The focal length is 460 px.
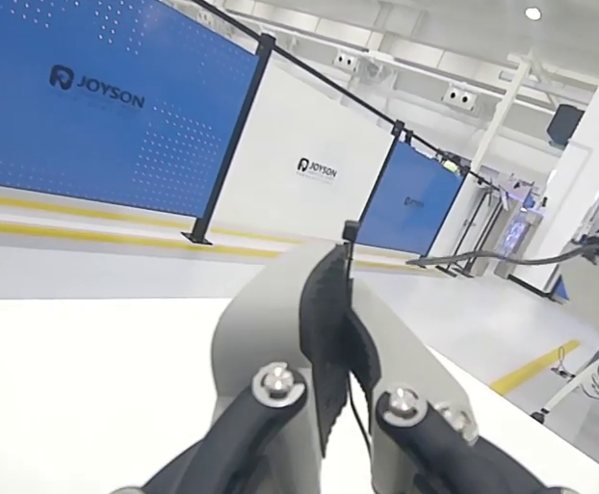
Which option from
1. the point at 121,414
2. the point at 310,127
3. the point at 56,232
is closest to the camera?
the point at 121,414

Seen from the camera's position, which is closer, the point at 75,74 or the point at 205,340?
the point at 205,340

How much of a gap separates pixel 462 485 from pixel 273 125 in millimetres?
2759

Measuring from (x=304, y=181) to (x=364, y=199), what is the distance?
2.166 ft

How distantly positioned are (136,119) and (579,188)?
293.1cm

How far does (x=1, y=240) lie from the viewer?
1.918 meters

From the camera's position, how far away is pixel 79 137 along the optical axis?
204.9 centimetres

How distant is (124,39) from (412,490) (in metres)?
2.217

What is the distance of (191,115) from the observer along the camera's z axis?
231.8 centimetres

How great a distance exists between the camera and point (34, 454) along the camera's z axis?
0.272 meters

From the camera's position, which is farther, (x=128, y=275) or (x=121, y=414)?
(x=128, y=275)

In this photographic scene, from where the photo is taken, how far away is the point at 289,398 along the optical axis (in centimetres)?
8.5

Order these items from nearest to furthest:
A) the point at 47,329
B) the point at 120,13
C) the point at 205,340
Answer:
1. the point at 47,329
2. the point at 205,340
3. the point at 120,13

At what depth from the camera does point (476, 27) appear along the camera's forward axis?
5.659 meters

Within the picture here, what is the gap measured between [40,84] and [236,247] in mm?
1363

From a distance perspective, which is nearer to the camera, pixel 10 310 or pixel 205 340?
pixel 10 310

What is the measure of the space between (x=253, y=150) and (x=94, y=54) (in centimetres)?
98.6

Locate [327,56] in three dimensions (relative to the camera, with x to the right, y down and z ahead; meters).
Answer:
(0.374, -2.450, 6.057)

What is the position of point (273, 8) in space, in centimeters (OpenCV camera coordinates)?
(-33.8, -311.1, 621.0)

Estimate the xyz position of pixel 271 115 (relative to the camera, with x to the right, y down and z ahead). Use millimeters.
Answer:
(-154, -744, 2675)

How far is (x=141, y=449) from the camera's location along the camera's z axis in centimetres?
30.7

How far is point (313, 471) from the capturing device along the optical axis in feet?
0.309

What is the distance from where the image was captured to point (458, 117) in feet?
18.996
